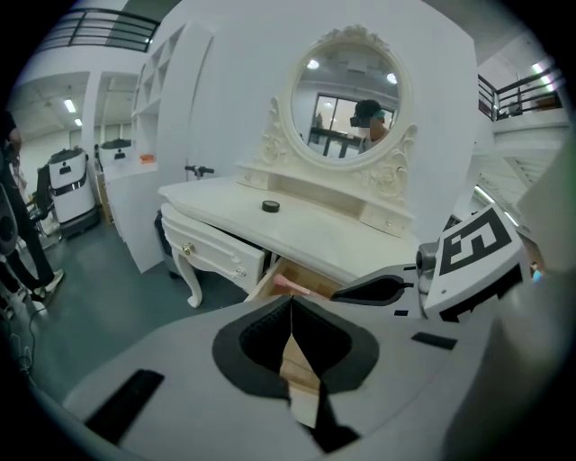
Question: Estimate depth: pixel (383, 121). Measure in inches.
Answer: about 15.2 in

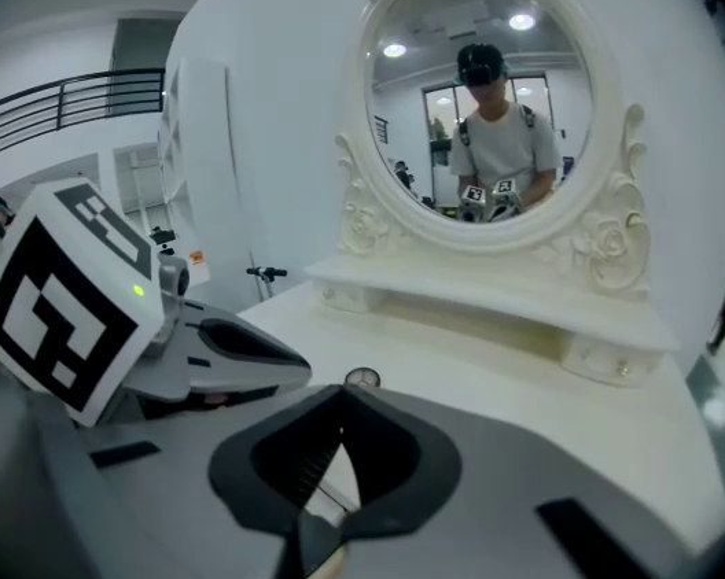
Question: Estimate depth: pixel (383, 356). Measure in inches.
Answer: about 13.3 in

